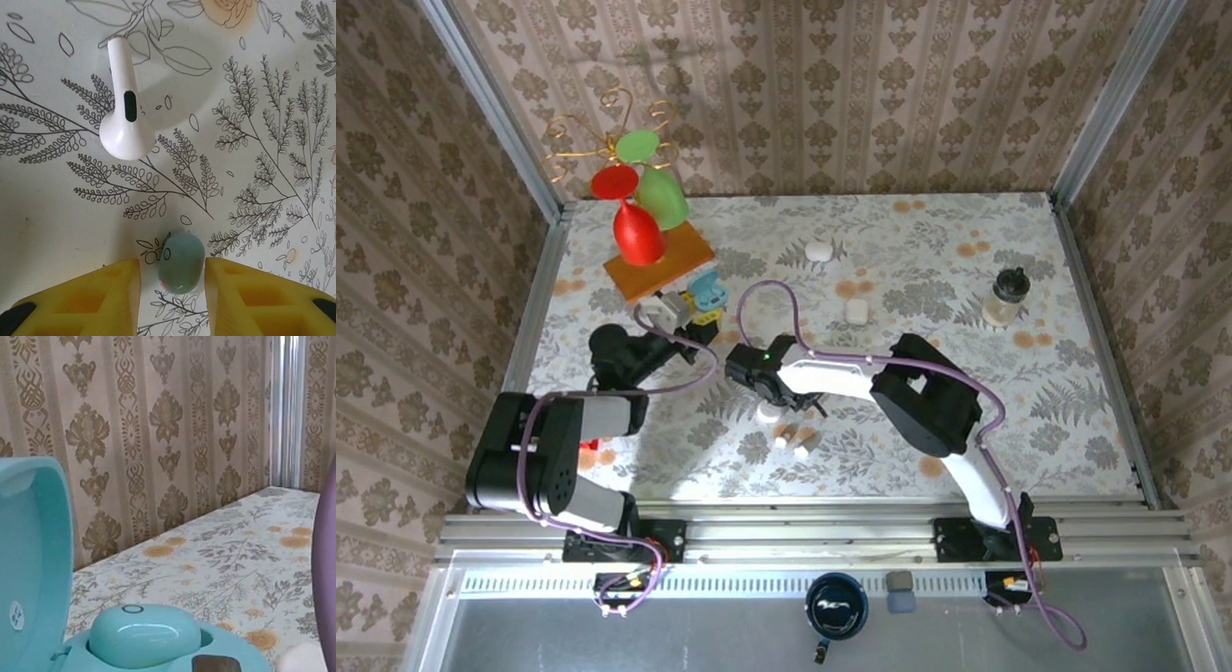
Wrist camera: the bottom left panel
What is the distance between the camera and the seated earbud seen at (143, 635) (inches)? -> 3.4 inches
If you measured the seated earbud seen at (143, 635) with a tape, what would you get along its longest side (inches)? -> 0.8 inches
